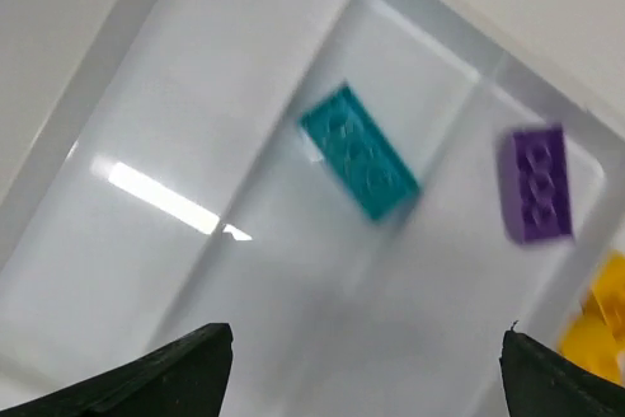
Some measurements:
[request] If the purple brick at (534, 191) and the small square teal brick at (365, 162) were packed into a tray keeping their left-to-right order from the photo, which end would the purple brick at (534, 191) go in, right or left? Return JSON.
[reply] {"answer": "right"}
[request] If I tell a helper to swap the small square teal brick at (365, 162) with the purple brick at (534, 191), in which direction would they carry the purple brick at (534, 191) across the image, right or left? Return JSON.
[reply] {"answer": "left"}
